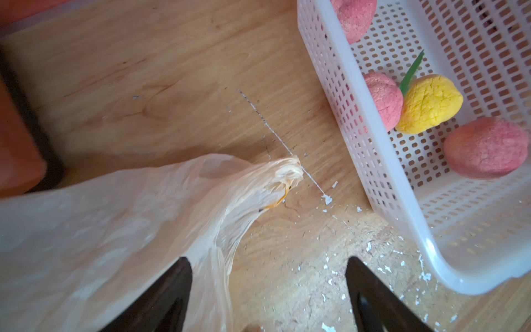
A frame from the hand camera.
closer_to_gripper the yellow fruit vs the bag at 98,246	the bag
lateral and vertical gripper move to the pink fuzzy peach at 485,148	right by 246 mm, up by 5 mm
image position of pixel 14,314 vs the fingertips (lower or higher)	lower
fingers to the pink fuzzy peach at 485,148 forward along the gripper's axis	131 mm
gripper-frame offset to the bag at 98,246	left by 149 mm, down by 48 mm, forward by 52 mm
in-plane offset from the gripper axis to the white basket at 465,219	right by 207 mm, down by 52 mm
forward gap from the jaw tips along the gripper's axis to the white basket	86 mm
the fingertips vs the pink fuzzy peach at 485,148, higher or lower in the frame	lower
